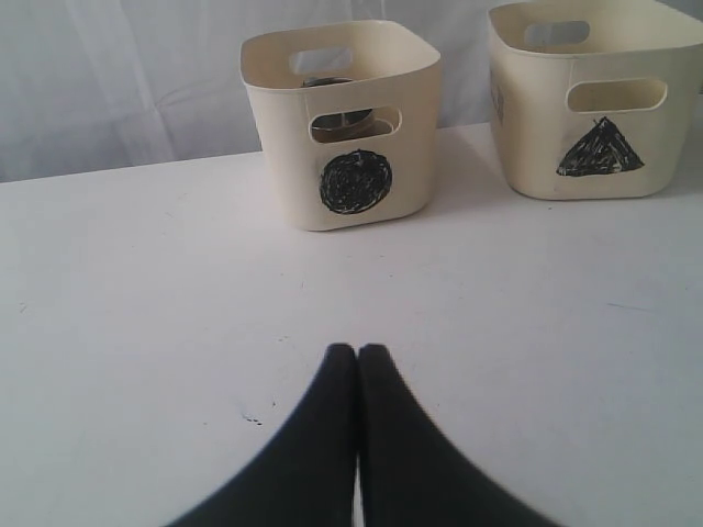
Teleop here, how wide is the circle bin near (335,180) so I can set the jaws?
15.9 cm
